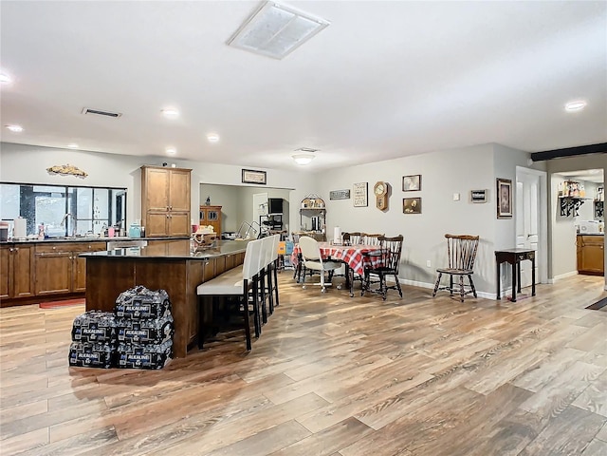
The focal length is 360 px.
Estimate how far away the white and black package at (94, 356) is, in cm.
289.5
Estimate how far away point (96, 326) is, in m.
2.918
